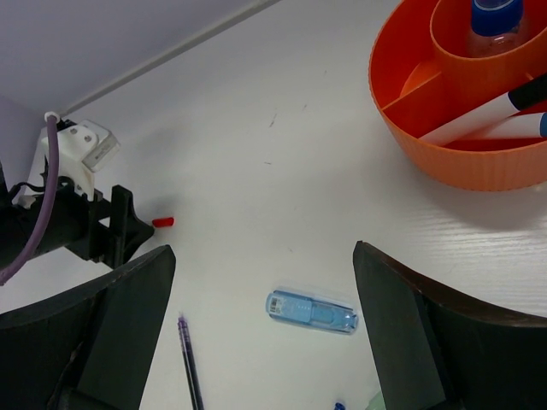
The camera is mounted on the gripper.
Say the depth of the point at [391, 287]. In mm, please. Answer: 101 millimeters
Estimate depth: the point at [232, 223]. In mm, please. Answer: 389 millimeters
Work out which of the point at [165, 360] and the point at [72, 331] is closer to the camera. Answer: the point at [72, 331]
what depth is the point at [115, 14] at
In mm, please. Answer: 531 millimeters
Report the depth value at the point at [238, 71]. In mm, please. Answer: 462 millimeters
